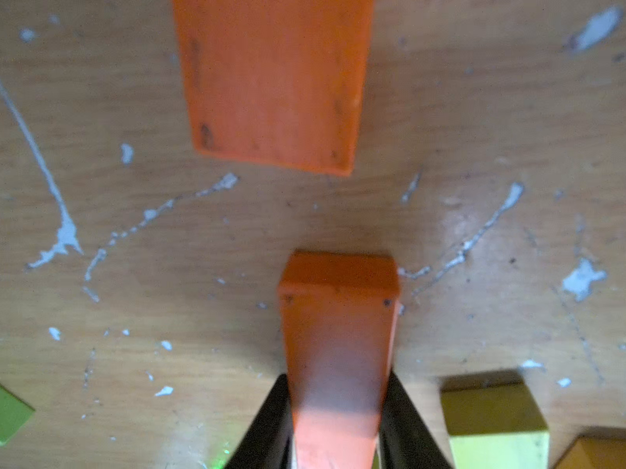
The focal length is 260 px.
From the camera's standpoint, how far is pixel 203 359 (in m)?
0.102

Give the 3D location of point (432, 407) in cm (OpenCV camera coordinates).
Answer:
(4.7, 6.3, 9.8)

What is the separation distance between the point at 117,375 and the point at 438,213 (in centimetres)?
13.8

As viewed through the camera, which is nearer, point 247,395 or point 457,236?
point 457,236

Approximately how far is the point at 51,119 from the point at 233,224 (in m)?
0.045

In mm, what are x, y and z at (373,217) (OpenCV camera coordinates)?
(15, -4, 64)

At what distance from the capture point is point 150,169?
6.7 cm

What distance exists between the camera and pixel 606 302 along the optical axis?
65mm

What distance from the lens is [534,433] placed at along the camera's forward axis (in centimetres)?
7.3

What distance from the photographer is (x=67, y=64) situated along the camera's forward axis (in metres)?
0.058

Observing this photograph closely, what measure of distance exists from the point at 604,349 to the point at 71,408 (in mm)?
219

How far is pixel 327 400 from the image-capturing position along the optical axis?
80 millimetres

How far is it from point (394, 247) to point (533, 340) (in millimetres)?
54

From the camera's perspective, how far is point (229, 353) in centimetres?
9.8

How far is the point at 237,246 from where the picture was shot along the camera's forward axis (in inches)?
2.92

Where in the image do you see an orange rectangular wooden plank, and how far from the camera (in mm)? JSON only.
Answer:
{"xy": [337, 308], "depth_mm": 63}

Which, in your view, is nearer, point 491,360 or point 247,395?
point 491,360

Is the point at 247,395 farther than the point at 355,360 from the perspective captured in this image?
Yes
